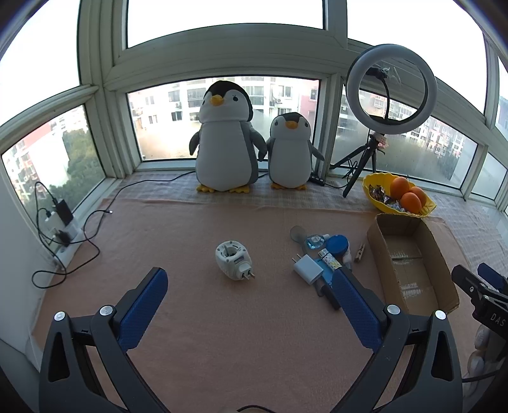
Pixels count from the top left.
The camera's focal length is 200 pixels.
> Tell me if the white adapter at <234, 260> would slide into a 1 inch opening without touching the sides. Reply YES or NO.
NO
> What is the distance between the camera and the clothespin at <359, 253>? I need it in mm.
361 millimetres
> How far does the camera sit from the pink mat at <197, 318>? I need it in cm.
27.8 centimetres
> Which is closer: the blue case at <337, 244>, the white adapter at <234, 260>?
the white adapter
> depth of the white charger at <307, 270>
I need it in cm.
32.2 centimetres
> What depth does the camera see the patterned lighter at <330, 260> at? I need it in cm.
34.8 centimetres
